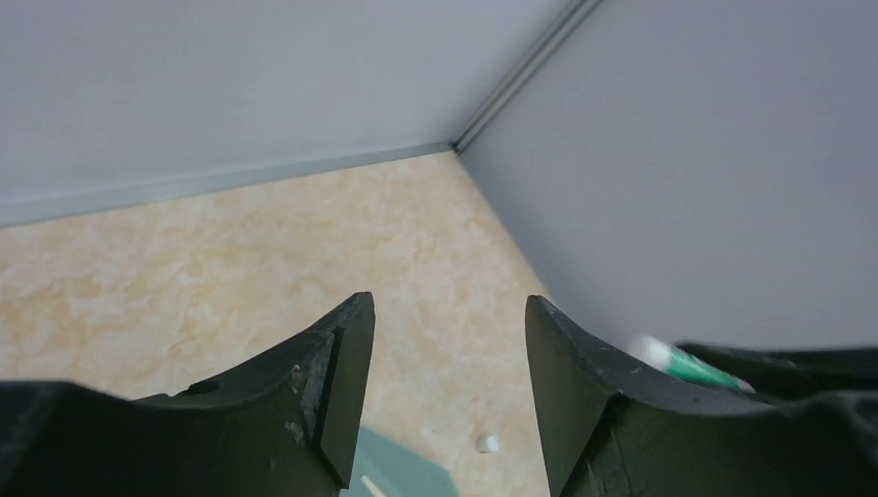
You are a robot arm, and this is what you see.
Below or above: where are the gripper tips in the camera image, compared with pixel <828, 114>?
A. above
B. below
B
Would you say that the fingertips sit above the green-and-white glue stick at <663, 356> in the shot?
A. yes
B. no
A
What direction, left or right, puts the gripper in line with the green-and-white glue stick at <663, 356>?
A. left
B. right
B
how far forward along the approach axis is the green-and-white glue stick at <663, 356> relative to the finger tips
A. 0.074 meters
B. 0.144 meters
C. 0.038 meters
C
